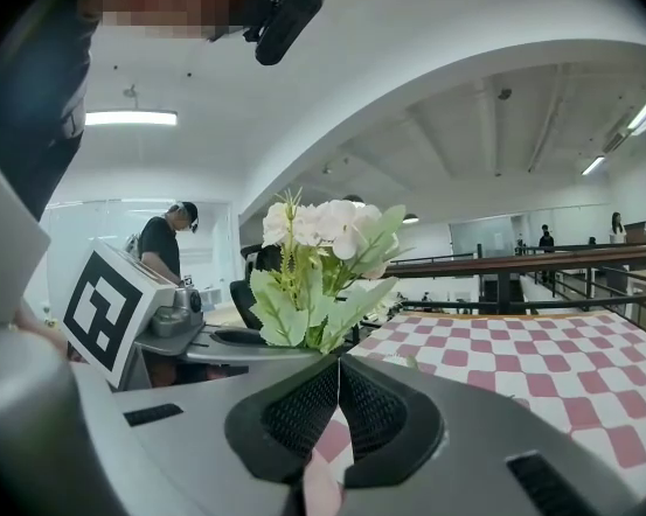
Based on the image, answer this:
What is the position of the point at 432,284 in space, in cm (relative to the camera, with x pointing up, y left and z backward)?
(-96.1, -410.4, -581.9)

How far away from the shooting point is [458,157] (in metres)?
3.58

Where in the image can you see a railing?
(548,267)

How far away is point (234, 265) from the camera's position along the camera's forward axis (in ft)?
10.12

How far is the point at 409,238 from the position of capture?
652.4 centimetres

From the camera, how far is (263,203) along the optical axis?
281.6 centimetres

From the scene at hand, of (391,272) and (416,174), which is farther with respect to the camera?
(416,174)

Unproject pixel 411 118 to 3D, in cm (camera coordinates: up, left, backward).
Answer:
(268.6, -161.3, -262.1)

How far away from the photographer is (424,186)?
532.4cm

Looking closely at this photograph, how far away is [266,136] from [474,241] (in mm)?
7133

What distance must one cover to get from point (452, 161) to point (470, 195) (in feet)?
5.36

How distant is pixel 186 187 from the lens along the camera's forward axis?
266.9cm

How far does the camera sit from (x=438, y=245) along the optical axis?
19.172 ft

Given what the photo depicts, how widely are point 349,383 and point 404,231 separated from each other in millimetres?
7406

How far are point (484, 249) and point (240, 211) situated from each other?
763.0 cm

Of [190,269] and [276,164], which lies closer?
[276,164]

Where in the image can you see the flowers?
(321, 258)

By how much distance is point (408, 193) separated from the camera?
5803 mm

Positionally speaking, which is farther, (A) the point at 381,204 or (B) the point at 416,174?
(A) the point at 381,204
